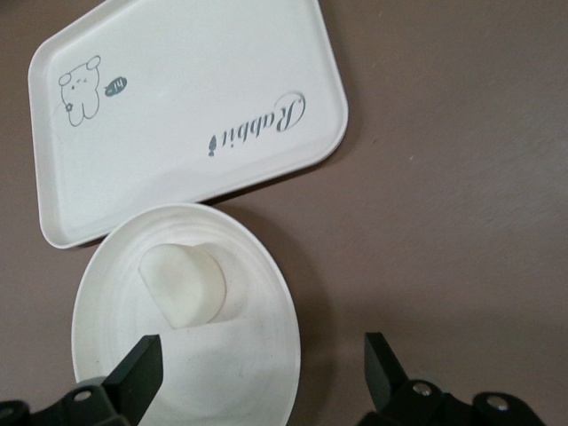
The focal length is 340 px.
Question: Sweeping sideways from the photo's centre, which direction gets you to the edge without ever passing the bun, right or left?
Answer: right

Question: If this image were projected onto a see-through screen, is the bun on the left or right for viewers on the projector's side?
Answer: left

